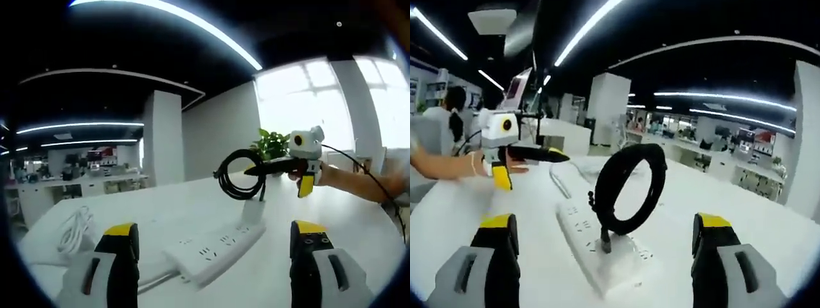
**What distance separates the charger located at (618,249) from the power strip located at (592,249), in centimeters? A rough figure will do. Just the number.**
4

**farther from camera: pixel (683,188) than pixel (604,42)?**
no

**Is pixel (628,179) nearer to the point the photo was taken from than the power strip located at (592,249)?**
no

